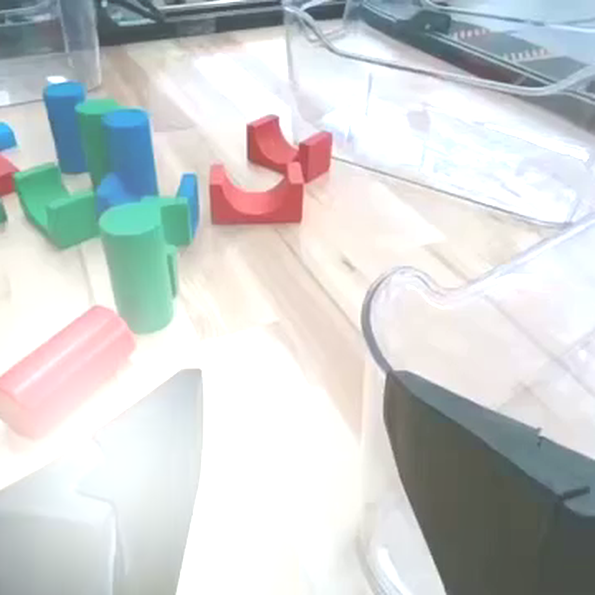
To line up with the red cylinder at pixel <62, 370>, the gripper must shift left.
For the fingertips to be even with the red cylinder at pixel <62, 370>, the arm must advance one hundred seven millimetres.
